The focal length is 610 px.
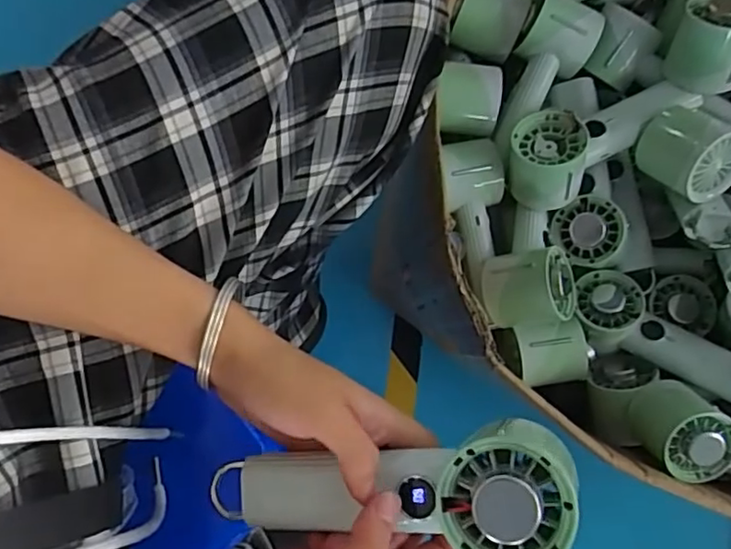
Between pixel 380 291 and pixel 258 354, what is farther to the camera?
pixel 380 291

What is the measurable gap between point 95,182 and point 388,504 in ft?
0.756

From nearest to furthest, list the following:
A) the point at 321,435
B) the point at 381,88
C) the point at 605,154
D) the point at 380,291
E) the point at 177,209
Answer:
the point at 321,435
the point at 177,209
the point at 381,88
the point at 605,154
the point at 380,291

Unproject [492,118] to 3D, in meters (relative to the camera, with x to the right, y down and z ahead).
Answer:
(0.115, -0.141, 0.555)

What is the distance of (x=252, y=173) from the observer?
0.359 metres

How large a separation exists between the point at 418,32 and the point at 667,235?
1.184 ft

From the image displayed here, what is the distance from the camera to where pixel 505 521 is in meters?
0.279

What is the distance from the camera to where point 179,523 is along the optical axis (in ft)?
1.366

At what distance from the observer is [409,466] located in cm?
31.5

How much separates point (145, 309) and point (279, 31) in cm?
17.6

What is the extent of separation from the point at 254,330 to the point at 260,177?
0.331ft

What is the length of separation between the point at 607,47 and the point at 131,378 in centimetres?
48.6

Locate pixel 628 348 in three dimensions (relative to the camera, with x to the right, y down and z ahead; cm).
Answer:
(23.8, 6.7, 55.4)

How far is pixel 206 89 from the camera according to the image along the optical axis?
0.348 meters

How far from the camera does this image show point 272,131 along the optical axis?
0.366 m

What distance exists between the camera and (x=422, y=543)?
0.327 meters

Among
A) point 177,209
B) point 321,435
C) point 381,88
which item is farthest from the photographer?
point 381,88

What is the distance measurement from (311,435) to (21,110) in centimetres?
24.1

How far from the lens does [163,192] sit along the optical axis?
0.349 m

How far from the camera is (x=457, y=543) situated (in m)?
0.290

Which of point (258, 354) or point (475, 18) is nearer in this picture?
point (258, 354)

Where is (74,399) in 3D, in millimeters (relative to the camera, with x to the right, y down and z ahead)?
(-156, 67, 327)

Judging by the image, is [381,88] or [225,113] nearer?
[225,113]
